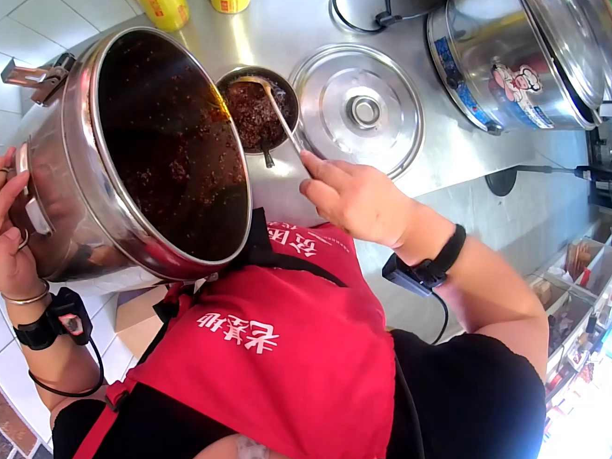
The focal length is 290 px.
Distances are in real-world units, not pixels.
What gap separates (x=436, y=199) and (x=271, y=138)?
1.365 metres

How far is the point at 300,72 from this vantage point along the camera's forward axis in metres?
0.547

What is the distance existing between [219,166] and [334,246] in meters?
0.214

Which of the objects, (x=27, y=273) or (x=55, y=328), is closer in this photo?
(x=27, y=273)

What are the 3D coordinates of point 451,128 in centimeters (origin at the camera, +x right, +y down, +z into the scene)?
(40.5, -26.7, 67.1)

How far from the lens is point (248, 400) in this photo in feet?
0.540

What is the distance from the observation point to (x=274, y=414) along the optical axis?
0.158 m

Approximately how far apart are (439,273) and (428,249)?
0.105 ft

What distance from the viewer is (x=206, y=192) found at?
42.1cm

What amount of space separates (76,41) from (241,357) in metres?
0.764

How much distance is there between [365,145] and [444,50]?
350 millimetres

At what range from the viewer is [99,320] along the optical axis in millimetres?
606

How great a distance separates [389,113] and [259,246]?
450 millimetres

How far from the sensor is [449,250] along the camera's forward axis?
285mm

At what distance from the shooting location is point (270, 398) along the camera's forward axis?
16.6 cm

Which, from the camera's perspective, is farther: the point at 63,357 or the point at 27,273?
the point at 63,357

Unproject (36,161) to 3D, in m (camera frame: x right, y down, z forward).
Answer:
(-0.250, -0.067, 0.174)

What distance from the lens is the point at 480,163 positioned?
2.328ft

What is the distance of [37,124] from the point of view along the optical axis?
0.503 feet

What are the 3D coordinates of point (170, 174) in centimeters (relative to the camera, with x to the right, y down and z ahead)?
(-21.9, -9.1, 42.2)
